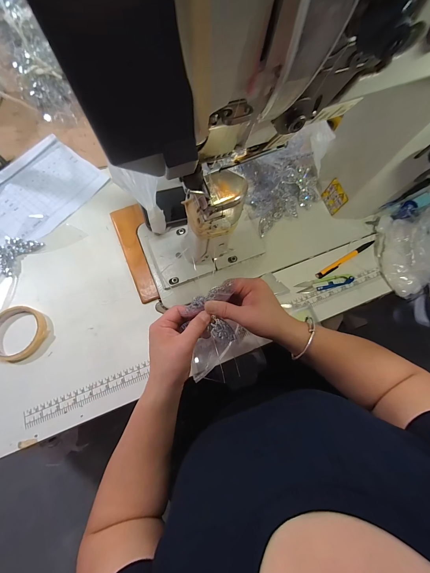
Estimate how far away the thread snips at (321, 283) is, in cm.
45.9
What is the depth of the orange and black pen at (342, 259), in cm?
47.4
